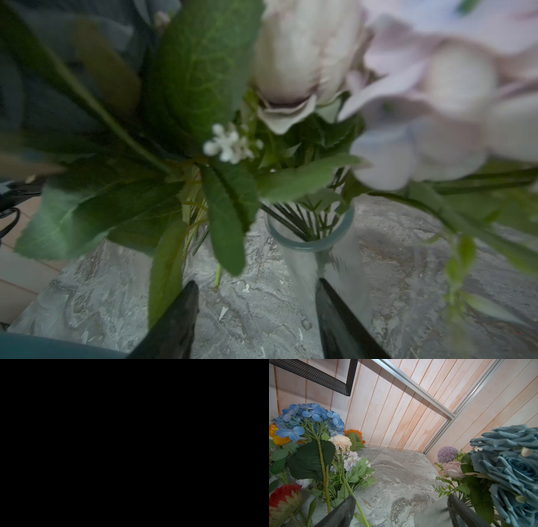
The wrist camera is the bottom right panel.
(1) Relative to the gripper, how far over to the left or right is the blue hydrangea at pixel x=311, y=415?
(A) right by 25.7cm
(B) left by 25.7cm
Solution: B
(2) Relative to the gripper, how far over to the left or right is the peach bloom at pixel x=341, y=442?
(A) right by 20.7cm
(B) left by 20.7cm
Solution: B
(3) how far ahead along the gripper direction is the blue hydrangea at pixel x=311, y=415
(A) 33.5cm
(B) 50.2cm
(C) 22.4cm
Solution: C
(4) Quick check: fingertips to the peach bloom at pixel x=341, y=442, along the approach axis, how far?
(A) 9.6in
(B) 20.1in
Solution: A
